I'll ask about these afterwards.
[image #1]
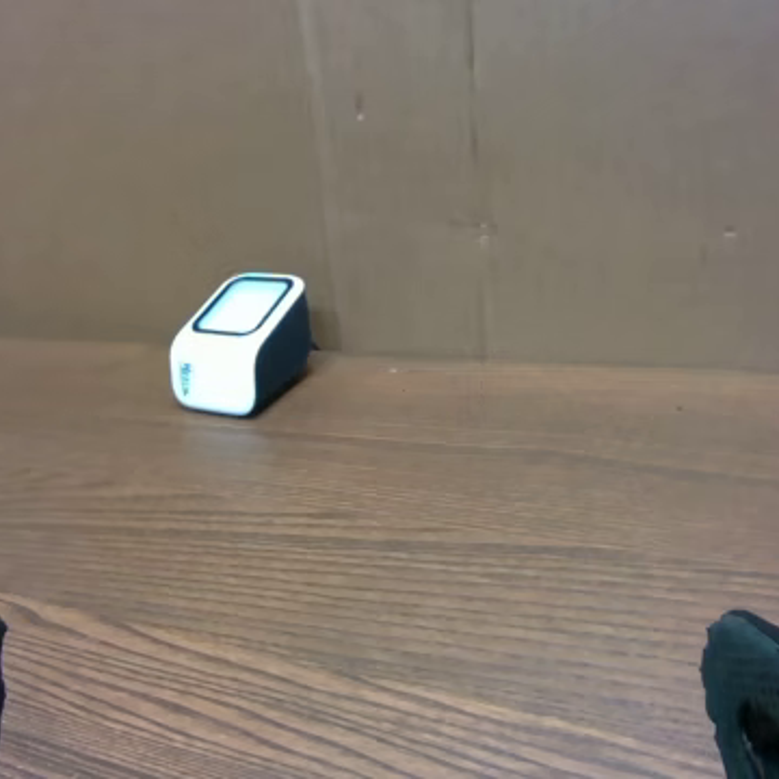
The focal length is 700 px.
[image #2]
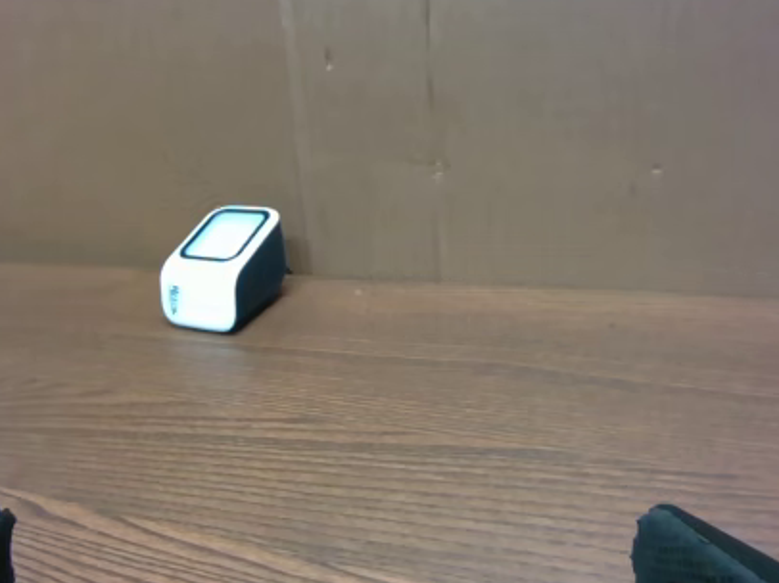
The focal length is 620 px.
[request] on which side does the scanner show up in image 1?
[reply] left
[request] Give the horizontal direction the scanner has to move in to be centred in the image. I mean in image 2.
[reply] right
